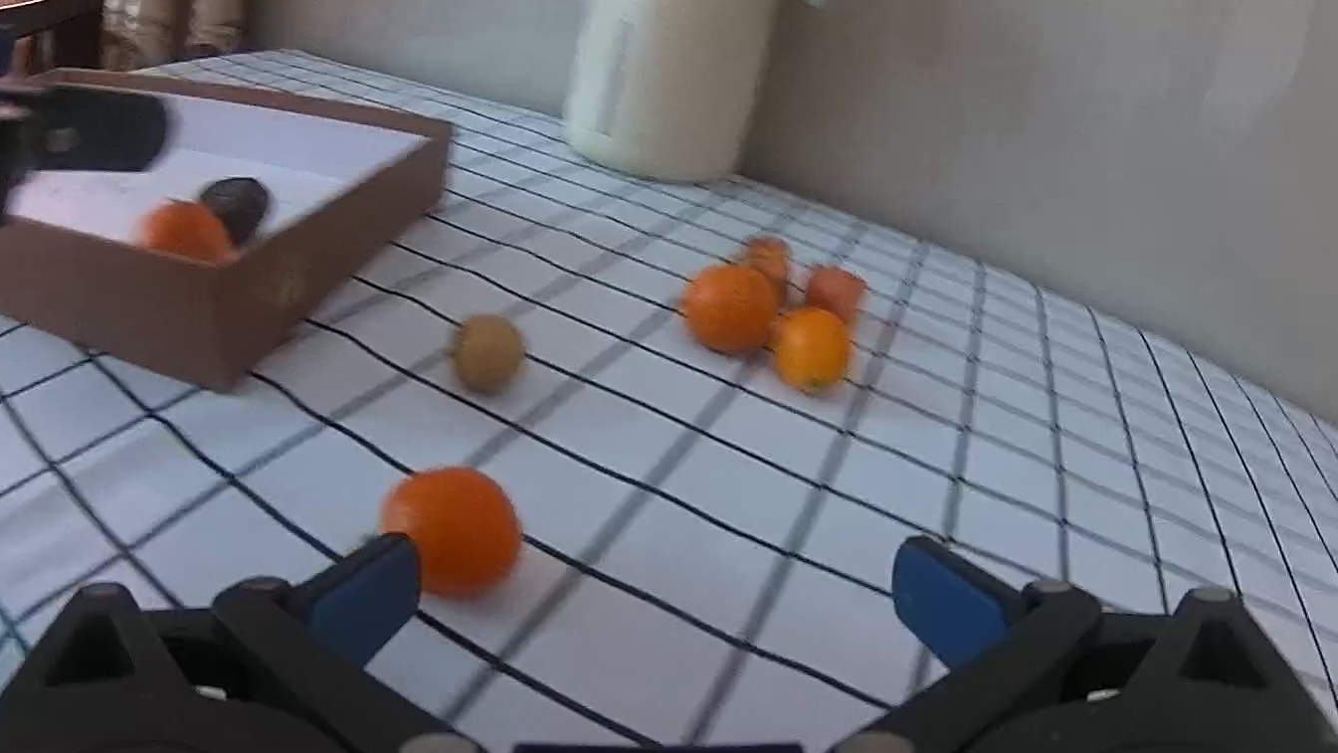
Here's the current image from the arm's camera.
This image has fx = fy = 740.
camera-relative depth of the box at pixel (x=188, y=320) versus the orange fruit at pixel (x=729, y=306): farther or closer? closer
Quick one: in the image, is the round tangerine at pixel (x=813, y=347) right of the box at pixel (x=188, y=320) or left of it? right
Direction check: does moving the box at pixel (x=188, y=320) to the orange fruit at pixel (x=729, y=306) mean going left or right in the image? right
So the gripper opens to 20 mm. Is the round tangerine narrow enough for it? no
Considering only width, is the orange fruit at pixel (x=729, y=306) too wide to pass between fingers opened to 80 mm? no
